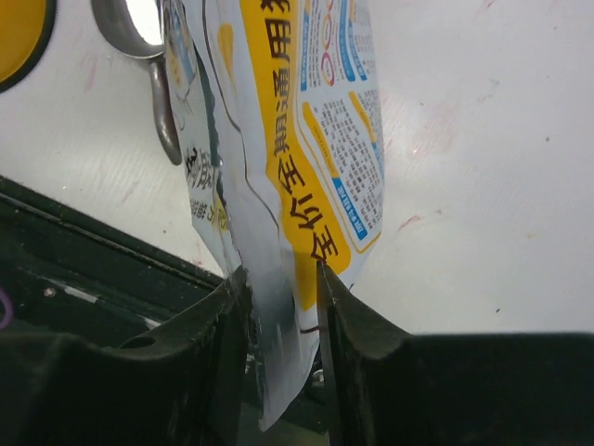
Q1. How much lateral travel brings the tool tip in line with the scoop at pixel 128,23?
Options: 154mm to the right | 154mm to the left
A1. 154mm to the left

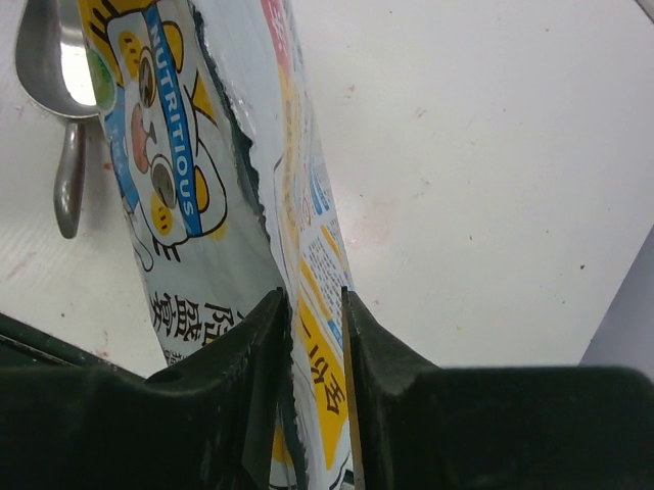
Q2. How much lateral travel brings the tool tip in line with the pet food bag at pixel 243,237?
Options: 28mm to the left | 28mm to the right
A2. 28mm to the left

